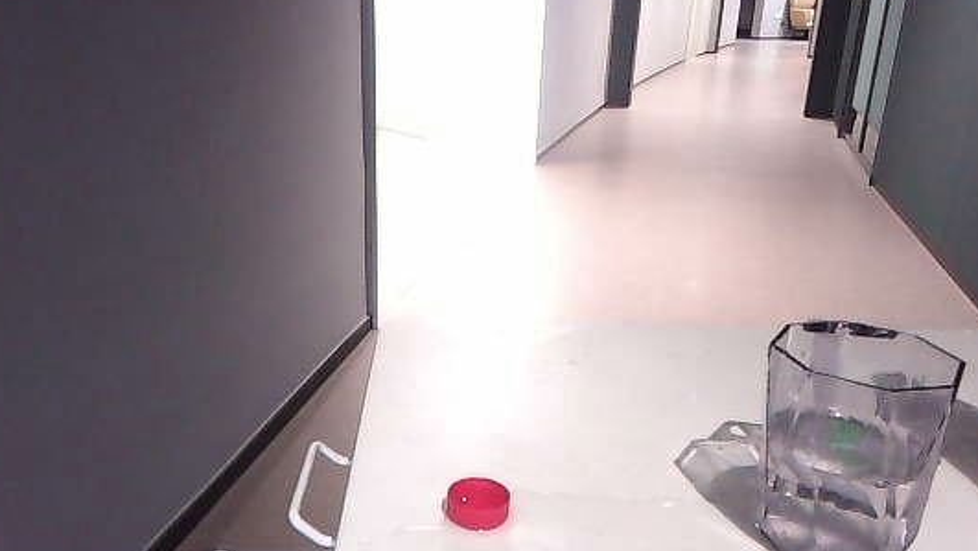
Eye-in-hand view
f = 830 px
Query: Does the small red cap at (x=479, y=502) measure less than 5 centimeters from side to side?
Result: Yes.
